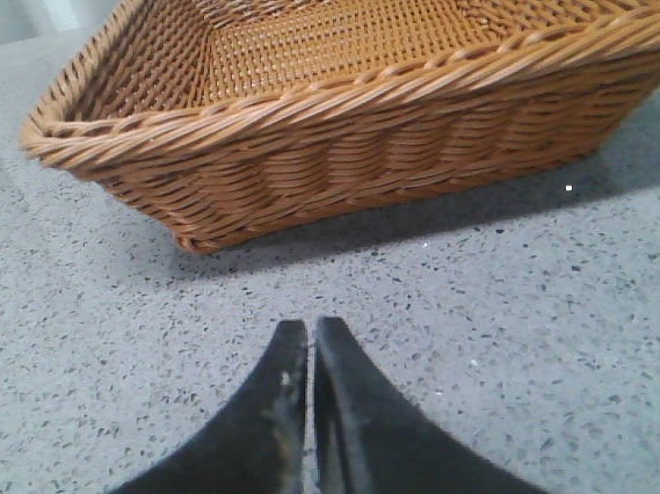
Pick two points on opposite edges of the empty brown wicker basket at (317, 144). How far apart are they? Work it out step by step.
Real size ≈ 20.7 cm
Edges: (31, 111), (630, 111)
Size in pixels = 630 − 31 = 599 px
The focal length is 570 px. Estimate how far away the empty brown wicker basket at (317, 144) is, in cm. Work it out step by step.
Depth = focal length × real size ÷ size in pixels = 570 × 20.7 ÷ 599 = 19.7 cm
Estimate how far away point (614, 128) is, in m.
0.205
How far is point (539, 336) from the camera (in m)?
0.162
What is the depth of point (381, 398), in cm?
8.1
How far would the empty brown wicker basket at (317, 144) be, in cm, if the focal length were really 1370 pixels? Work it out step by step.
Depth = focal length × real size ÷ size in pixels = 1370 × 20.7 ÷ 599 = 47.3 cm
